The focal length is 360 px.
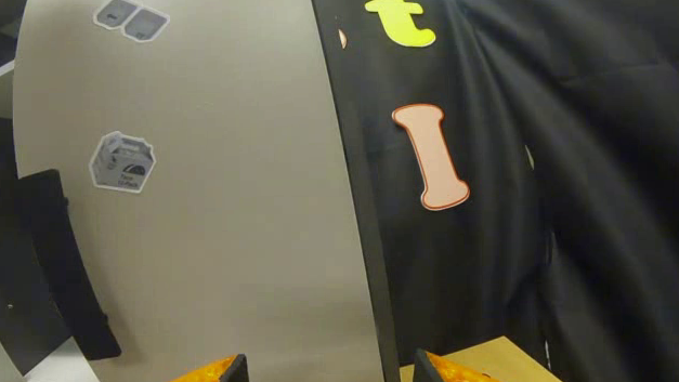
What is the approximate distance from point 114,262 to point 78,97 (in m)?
0.131

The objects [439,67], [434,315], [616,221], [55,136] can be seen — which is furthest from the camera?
[439,67]

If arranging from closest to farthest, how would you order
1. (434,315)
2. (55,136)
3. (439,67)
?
(55,136)
(434,315)
(439,67)

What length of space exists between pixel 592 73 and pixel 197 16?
82.8 cm

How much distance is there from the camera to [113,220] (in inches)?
7.66

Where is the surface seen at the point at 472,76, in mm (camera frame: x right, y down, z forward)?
(402, -398, 945)

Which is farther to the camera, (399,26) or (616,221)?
(399,26)

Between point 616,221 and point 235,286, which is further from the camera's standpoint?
point 616,221

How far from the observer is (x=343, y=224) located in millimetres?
263

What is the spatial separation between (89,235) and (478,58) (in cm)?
110.3

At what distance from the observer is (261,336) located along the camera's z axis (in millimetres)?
241

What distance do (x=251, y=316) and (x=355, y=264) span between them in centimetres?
9.4

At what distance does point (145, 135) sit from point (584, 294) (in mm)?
1007

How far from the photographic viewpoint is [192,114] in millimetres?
215

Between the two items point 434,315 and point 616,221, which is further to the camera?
point 434,315

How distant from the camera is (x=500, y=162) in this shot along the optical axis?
906 millimetres

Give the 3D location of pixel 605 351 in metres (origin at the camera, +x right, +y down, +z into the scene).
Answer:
(0.693, 0.445, 0.598)

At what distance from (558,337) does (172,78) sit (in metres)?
1.099

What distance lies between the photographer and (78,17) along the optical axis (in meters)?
0.168

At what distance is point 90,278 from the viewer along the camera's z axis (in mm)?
184

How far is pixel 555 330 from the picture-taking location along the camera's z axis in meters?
0.794

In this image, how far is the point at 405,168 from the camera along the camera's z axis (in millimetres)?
821

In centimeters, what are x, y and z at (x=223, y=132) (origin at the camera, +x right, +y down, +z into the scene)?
(-7.9, -4.6, 22.5)
